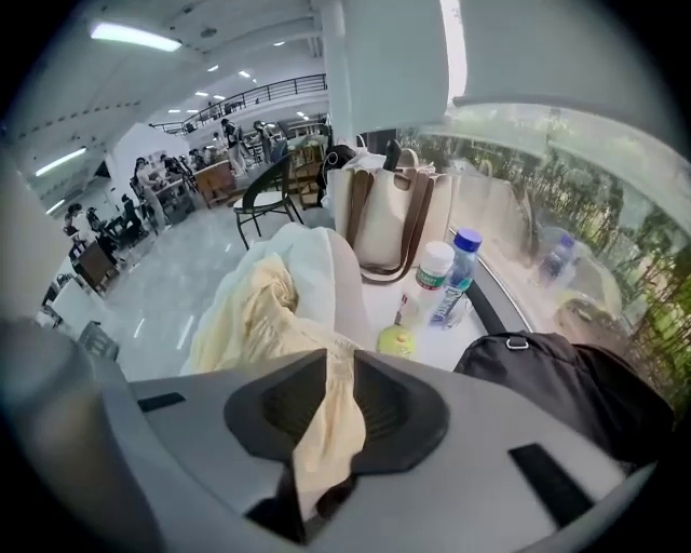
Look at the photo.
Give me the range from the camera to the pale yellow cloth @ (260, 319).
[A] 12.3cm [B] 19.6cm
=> [B] 19.6cm
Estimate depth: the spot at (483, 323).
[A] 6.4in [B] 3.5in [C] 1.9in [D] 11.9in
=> [D] 11.9in
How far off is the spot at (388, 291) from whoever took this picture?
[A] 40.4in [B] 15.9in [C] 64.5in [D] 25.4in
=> [B] 15.9in
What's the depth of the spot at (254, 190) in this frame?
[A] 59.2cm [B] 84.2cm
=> [B] 84.2cm
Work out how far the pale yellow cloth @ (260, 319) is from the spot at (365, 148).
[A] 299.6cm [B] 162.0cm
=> [B] 162.0cm
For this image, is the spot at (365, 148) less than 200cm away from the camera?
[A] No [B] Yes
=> [B] Yes
